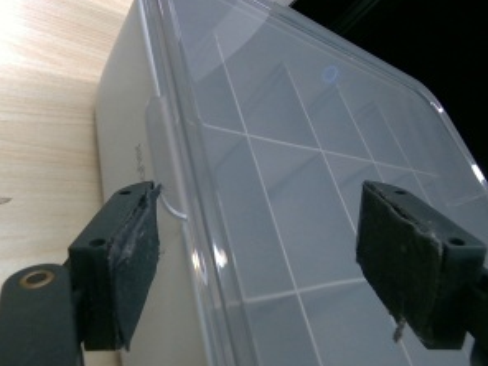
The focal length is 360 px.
depth order the spot at (36, 53) vs the spot at (439, 304) - farther - The spot at (36, 53).
larger camera distance the spot at (266, 25) or the spot at (413, 271) - The spot at (266, 25).
greater camera distance (the spot at (221, 30), the spot at (145, 251)) - The spot at (221, 30).
